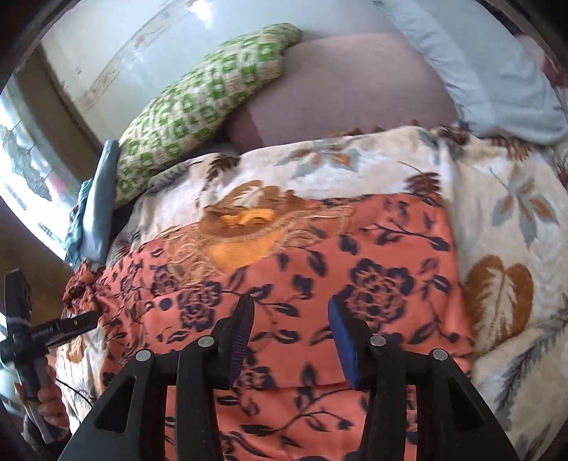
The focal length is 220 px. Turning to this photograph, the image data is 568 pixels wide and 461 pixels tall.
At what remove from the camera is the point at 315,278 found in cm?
20.1

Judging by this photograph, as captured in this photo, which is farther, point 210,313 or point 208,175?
point 208,175

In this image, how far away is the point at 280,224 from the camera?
0.826 feet

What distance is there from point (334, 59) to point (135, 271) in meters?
0.56

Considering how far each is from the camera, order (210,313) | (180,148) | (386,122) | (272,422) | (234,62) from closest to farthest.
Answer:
(272,422)
(210,313)
(234,62)
(386,122)
(180,148)

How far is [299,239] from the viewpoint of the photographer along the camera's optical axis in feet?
0.78

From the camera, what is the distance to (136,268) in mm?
311

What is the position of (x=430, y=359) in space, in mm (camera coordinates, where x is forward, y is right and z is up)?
(61, 54, -44)

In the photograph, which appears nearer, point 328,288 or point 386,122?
point 328,288

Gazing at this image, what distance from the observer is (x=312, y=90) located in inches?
14.20

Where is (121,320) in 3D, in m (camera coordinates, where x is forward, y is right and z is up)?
(0.263, -0.270, -0.127)

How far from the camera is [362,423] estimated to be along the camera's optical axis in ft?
0.39

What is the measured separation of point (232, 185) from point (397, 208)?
288 millimetres

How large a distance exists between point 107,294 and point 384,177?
53.4 cm

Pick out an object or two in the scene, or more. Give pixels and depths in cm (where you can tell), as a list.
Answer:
- blanket (511, 220)
- pale blue pillow (490, 82)
- mauve pillow (348, 85): 33.8 cm

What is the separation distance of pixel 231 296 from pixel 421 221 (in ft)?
0.70

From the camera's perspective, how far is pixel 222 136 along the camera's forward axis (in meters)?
0.49

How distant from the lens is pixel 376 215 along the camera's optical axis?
0.746ft
